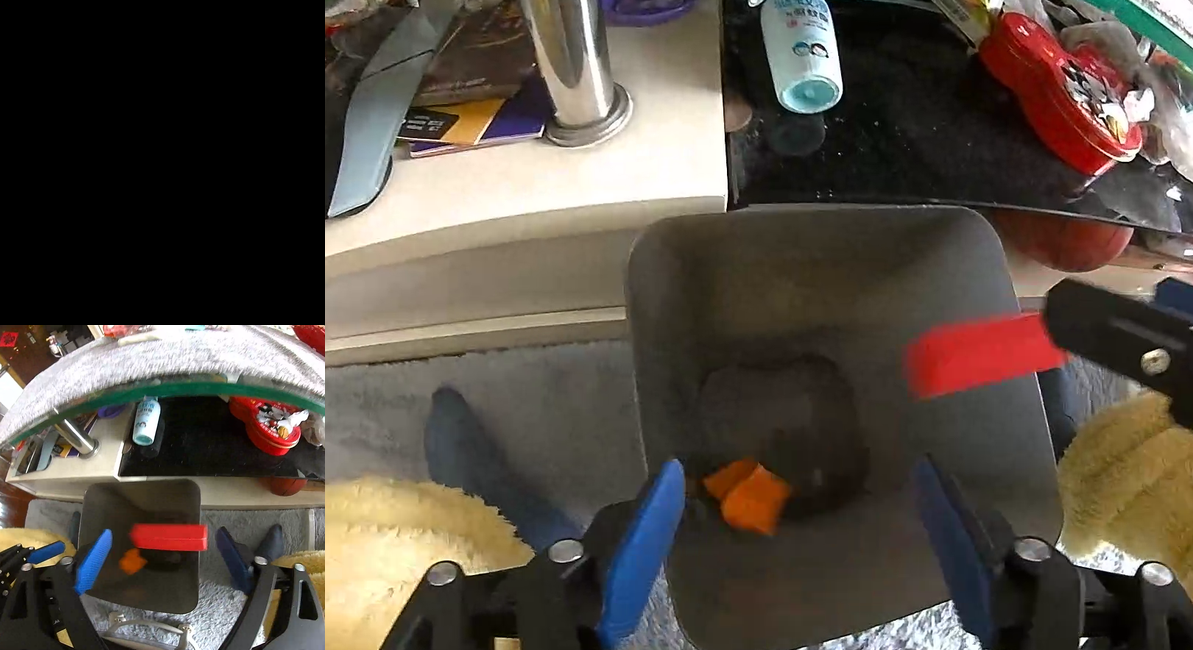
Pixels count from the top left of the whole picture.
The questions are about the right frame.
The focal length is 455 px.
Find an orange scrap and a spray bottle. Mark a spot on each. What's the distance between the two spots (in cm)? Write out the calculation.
Orange scrap: at (743, 498), depth ≈ 17.0 cm
Spray bottle: at (801, 45), depth ≈ 21.3 cm
Difference in the image plane ≈ 22.9 cm
Depth difference = 21.3 − 17.0 = 4.3 cm
Total distance = √(difference in the image plane² + depth difference²) = √(22.9² + 4.3²) = 23.3 cm
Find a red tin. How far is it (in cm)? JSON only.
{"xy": [1058, 88], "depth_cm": 25.5}
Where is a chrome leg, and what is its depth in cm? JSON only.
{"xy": [574, 21], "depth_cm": 13.8}
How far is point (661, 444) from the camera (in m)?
0.170
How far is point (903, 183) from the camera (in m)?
0.249
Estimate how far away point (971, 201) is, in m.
0.258
